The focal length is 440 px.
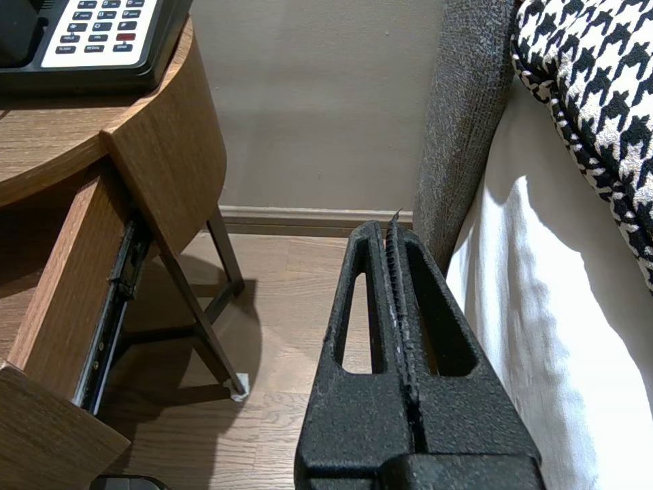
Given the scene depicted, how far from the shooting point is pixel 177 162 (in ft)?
1.332

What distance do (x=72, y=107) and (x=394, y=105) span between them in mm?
490

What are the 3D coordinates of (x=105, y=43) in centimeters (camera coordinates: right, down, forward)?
(-17.4, -15.9, 34.7)

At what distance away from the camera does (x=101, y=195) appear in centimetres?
35.4

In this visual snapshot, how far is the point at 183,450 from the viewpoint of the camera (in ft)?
2.568

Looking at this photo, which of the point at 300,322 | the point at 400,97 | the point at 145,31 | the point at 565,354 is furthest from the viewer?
the point at 300,322

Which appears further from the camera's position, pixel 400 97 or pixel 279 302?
pixel 279 302

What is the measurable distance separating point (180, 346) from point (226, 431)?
212mm

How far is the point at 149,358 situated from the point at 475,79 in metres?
0.812

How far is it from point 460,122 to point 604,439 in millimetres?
292

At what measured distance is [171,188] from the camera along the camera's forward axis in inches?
16.18

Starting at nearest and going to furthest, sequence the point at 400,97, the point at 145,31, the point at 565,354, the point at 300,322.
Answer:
1. the point at 565,354
2. the point at 145,31
3. the point at 400,97
4. the point at 300,322

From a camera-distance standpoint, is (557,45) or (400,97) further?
(400,97)

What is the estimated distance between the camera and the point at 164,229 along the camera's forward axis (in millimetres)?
422

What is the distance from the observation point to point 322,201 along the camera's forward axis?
3.217ft

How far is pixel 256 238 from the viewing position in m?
1.101

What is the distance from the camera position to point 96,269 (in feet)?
1.138

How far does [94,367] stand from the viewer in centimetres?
32.4

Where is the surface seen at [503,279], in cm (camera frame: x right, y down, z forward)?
(14.3, 2.8, 35.1)

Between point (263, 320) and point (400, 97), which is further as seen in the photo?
point (263, 320)

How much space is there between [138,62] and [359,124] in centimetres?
45.9

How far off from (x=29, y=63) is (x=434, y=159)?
0.419 meters

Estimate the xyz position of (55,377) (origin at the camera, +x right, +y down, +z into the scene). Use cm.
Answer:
(-17.4, 8.5, 28.3)
